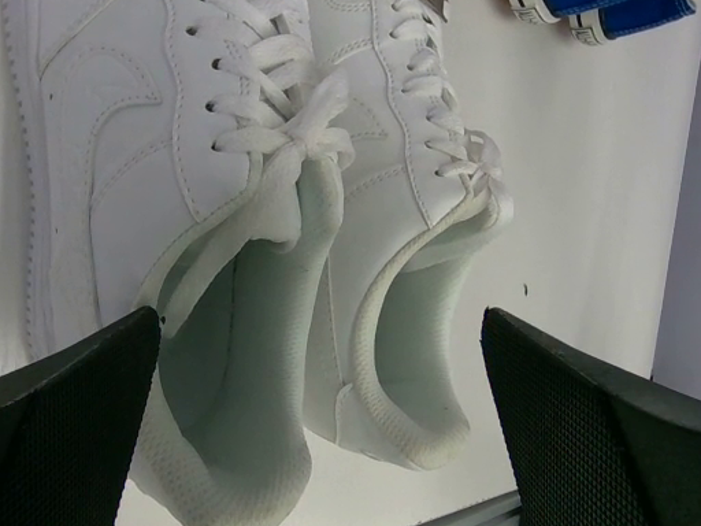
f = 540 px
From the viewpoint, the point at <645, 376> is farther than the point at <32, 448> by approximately 23.5 in.
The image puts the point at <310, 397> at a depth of 7.8 in.
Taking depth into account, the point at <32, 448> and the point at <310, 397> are 4.7 in apart.
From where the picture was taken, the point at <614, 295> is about 23.1 in away.
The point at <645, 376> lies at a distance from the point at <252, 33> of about 27.4 in.
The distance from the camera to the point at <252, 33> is 6.1 in.
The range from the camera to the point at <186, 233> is 5.3 in.
